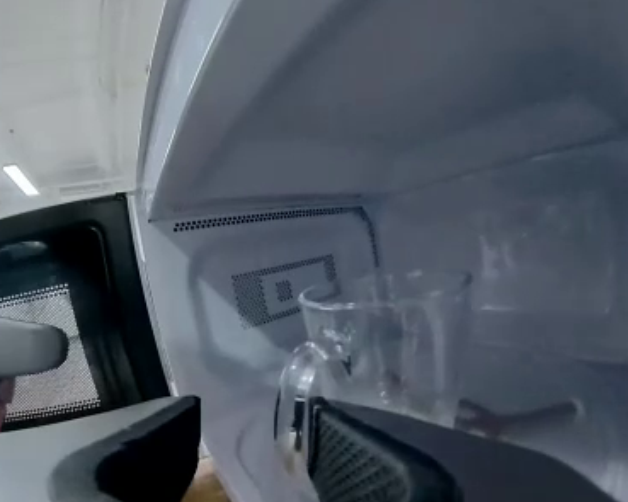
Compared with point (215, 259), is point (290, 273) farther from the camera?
yes
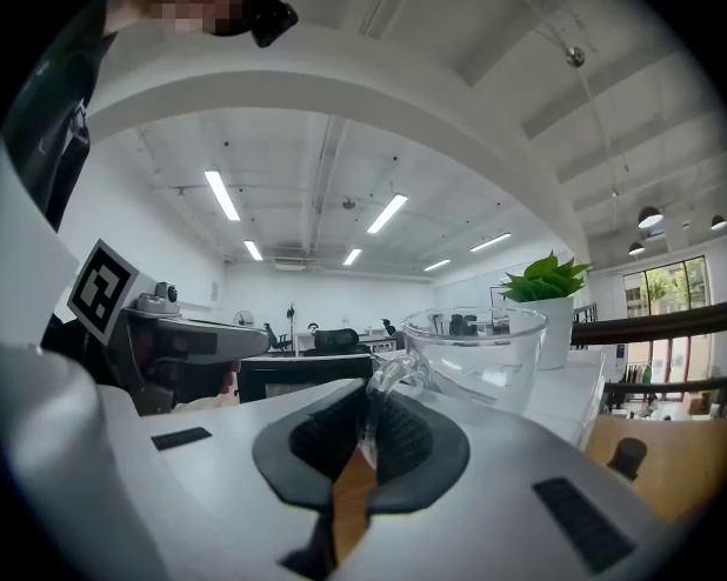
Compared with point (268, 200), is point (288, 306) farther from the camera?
yes
